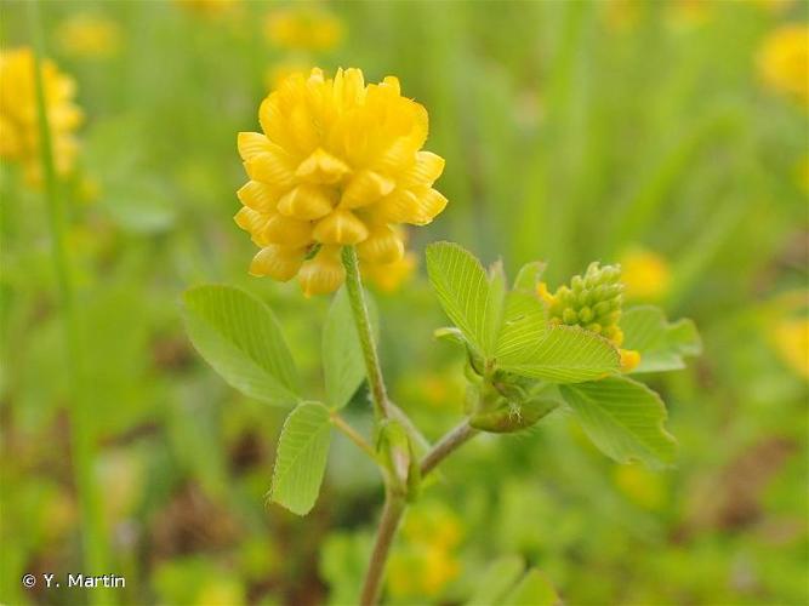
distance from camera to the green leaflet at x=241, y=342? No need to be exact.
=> 9 cm
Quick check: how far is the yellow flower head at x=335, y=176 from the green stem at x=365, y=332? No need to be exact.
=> 1 cm
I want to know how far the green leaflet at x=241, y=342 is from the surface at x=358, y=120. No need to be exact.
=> 2 cm
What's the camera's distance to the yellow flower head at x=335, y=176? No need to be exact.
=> 8 cm
